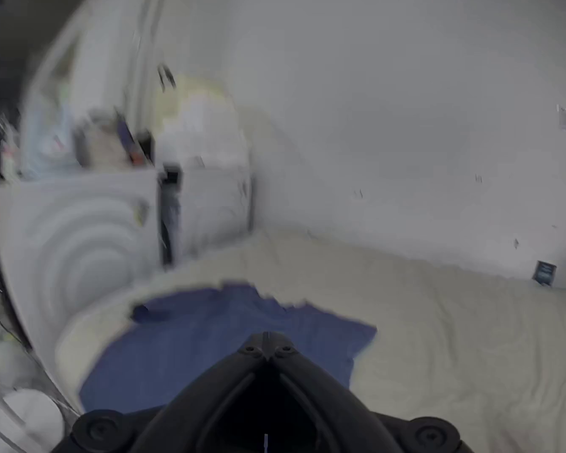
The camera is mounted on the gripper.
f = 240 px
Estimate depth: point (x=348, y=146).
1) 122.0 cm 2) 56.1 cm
1) 122.0 cm
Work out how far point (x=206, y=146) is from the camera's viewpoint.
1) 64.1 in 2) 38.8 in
2) 38.8 in
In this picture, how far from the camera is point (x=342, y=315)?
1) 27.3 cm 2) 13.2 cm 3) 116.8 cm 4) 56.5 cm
4) 56.5 cm
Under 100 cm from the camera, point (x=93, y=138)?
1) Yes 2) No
1) Yes
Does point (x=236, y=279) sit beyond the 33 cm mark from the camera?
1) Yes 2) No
1) Yes
